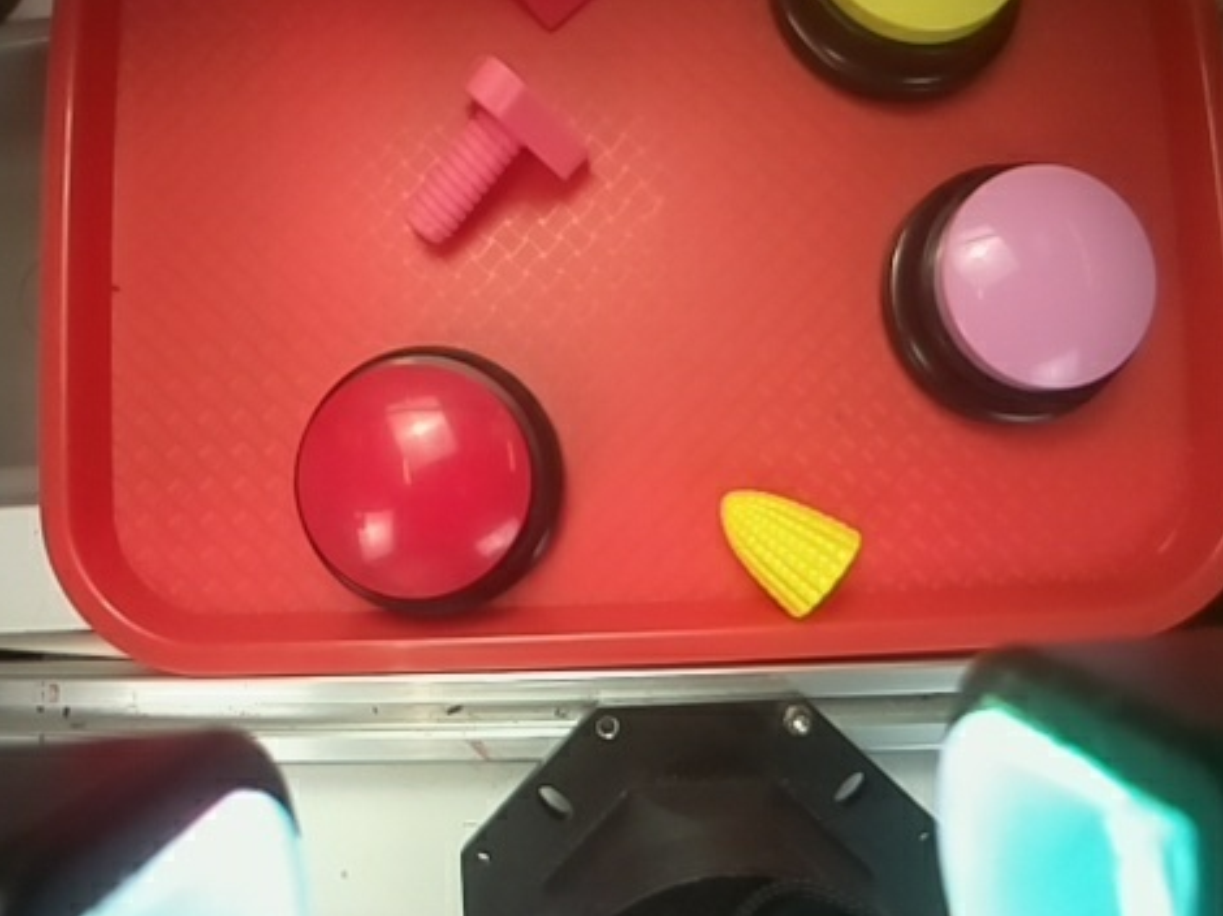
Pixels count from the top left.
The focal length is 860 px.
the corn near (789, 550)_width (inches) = 1.1
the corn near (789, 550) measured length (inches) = 1.8
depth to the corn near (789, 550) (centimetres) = 27.1
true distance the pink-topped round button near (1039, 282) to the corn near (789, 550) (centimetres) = 11.6
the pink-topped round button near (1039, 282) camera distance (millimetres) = 268
